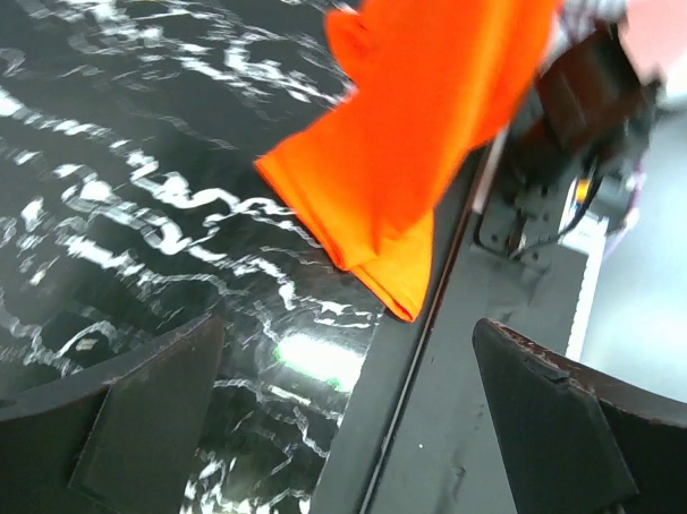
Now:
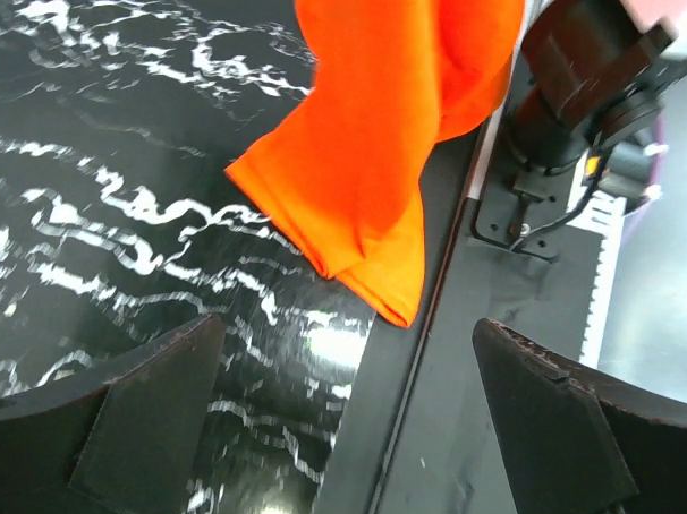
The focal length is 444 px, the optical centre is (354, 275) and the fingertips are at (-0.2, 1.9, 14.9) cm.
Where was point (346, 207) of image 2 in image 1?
[368, 207]
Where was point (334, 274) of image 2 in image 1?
[350, 268]
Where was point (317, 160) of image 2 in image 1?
[345, 162]
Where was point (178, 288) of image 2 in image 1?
[202, 269]
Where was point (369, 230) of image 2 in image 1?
[388, 230]
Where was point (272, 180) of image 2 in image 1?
[300, 177]
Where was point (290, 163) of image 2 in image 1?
[320, 162]
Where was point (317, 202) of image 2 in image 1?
[342, 200]
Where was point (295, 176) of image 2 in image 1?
[323, 174]
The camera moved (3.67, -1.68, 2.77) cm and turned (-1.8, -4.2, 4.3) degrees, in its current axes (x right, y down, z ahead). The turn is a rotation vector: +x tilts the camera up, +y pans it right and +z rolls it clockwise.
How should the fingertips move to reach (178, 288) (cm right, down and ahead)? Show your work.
In image 1: (202, 269)
Lens distortion: small
Corrected for the turn = (202, 269) rotated by (1.8, 4.2, -4.3) degrees = (237, 265)
Disparity in x = 237 − 178 = 59 px
Pixels from centre = 237 − 354 = -117 px
Depth = (focal length × move right − pixels from centre × move ahead) ÷ disparity = (444 × 3.67 − (-117) × 2.77) ÷ 59 = (1629.48 − (-324.09)) ÷ 59 = 1953.57 ÷ 59 = 33.1 cm
Right of the camera = (x − centre x) × depth ÷ focal length = (178 − 354) × 33.1 ÷ 444 = -13.1 cm
Down from the camera = (y − centre y) × depth ÷ focal length = (288 − 275) × 33.1 ÷ 444 = 1.0 cm
From the fingertips = (right, down, depth) − fingertips = (-13.1, 1.0, 33.1) − (-0.2, 1.9, 14.9) = (-12.9, -0.9, 18.2) cm
Would closing now pinch that exact spot? no
